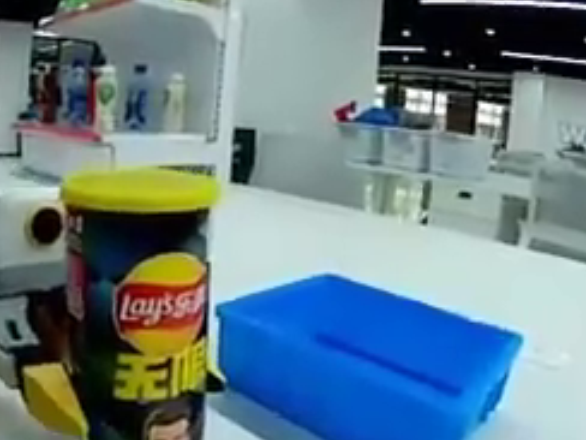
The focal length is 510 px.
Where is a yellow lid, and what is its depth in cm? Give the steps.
Position in the image: (121, 188)
Endpoints: (63, 191), (217, 191)
Span in pixels = 217 - 63 = 154 px
Real span ≈ 6.2 cm
Distance from the camera = focal length * real span / span in pixels = 510 * 6.2 / 154 = 20.5 cm
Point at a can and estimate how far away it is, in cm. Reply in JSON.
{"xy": [135, 234], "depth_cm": 18.6}
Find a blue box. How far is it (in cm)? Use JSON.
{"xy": [397, 361], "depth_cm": 48.7}
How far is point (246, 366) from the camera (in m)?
0.419
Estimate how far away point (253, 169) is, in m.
2.838
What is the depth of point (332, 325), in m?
0.539
